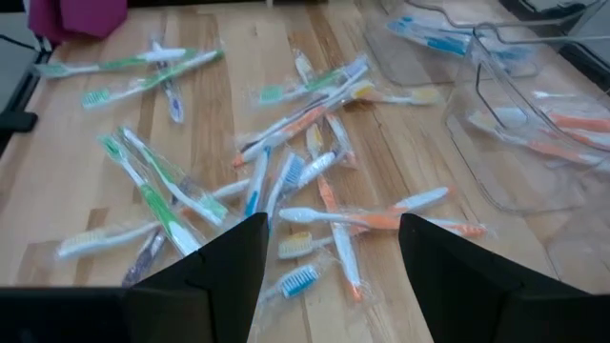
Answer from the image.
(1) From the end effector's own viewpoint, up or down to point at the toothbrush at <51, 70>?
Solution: Up
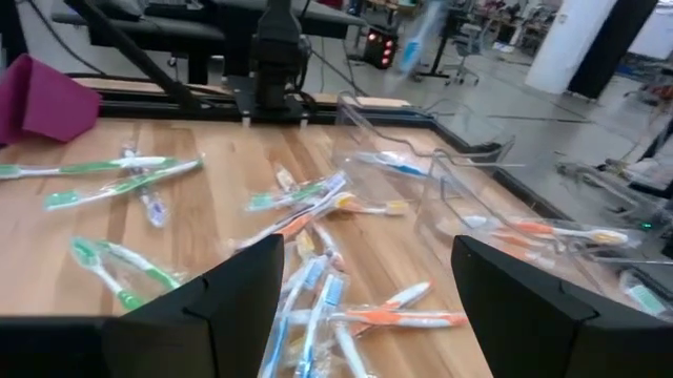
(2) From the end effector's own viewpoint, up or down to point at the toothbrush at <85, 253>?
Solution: Down
